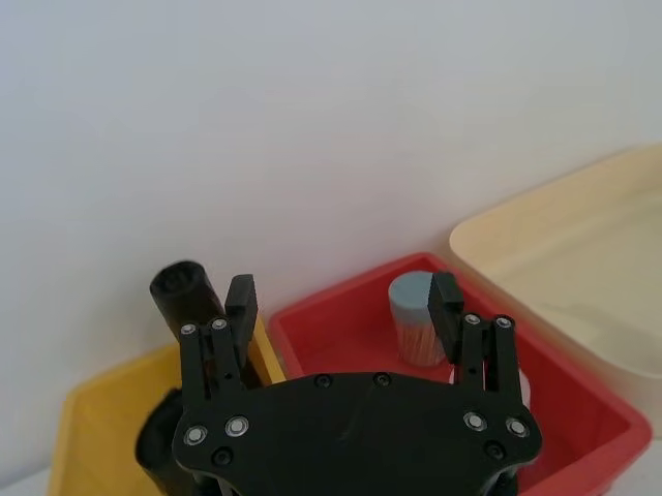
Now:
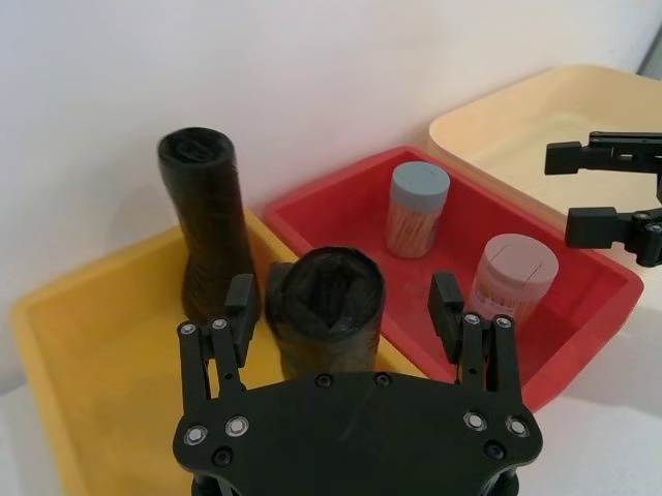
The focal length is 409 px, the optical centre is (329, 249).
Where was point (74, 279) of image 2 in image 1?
[115, 373]
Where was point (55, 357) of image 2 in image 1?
[89, 436]
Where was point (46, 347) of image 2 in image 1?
[82, 428]
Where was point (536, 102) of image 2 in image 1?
[607, 190]
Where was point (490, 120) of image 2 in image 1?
[540, 215]
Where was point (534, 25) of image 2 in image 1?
[578, 116]
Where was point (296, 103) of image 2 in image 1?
[297, 227]
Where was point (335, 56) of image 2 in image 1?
[330, 184]
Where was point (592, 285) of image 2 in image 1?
[594, 425]
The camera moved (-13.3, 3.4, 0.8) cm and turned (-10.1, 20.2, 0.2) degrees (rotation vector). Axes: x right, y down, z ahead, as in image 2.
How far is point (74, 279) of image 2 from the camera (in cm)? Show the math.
In image 1: (115, 373)
Lens distortion: small
Without the rotation = (115, 373) rotated by (10.1, -20.2, -0.2) degrees = (-104, 324)
Disparity in x = -104 − 74 = -178 px
Pixels from centre = -104 − 329 = -433 px
Depth = (focal length × move right − pixels from centre × move ahead) ÷ disparity = (409 × (-13.3) − (-433) × 0.8) ÷ (-178) = (-5439.7 − (-346.4)) ÷ (-178) = -5093.3 ÷ (-178) = 28.6 cm
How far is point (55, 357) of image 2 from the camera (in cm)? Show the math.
In image 1: (89, 436)
Lens distortion: small
Without the rotation = (89, 436) rotated by (10.1, -20.2, -0.2) degrees = (-134, 402)
Disparity in x = -134 − 55 = -189 px
Pixels from centre = -134 − 329 = -463 px
Depth = (focal length × move right − pixels from centre × move ahead) ÷ disparity = (409 × (-13.3) − (-463) × 0.8) ÷ (-189) = (-5439.7 − (-370.4)) ÷ (-189) = -5069.3 ÷ (-189) = 26.8 cm
